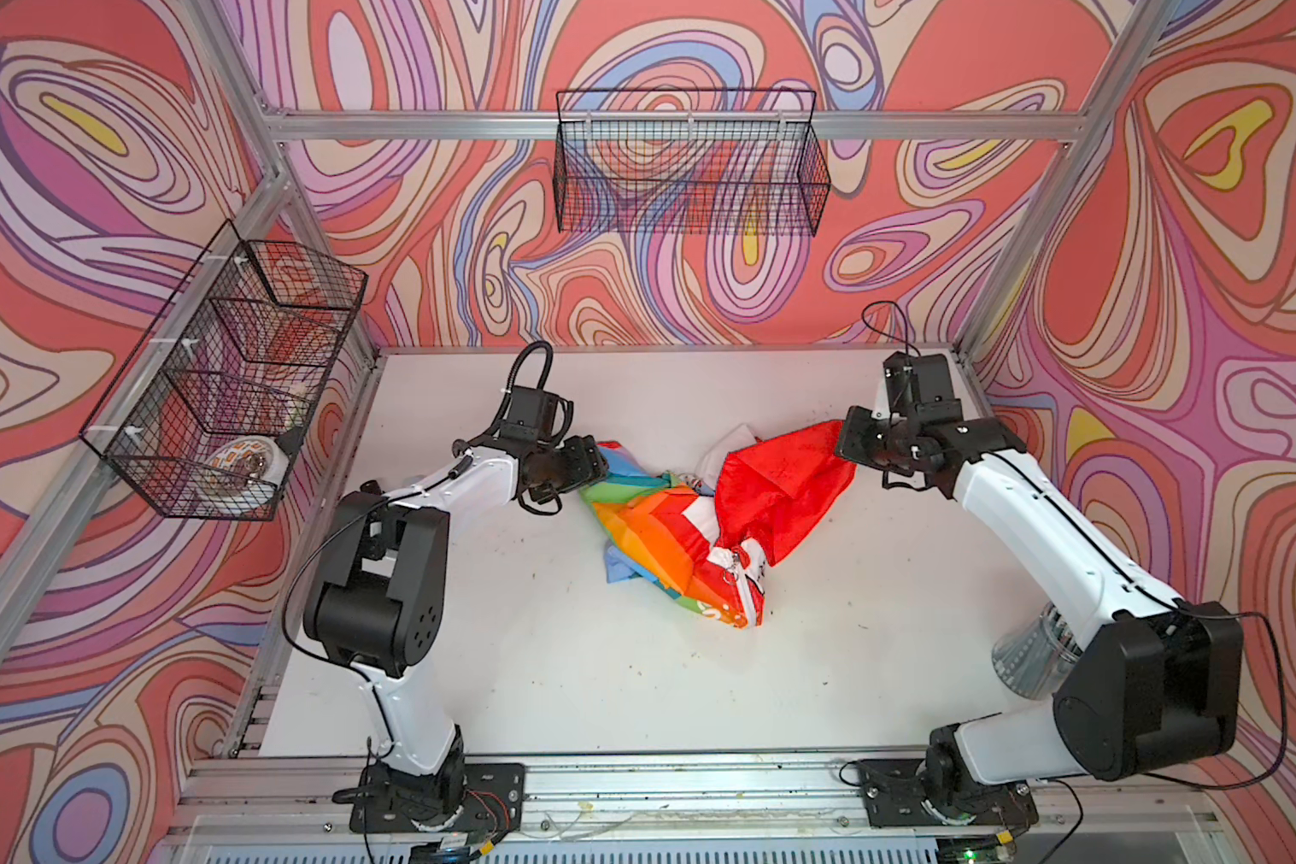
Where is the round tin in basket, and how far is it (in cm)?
(248, 468), 71.7 cm
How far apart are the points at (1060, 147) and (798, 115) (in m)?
0.400
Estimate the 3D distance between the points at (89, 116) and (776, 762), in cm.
105.1
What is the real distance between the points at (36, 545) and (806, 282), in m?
1.093
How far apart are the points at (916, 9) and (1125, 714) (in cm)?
83.3
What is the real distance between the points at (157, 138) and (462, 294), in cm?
51.0
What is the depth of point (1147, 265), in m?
0.819
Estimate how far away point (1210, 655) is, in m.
0.423
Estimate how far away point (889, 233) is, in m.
1.066
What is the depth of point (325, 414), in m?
1.115
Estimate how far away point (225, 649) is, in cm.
84.5
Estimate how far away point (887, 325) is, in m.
1.235
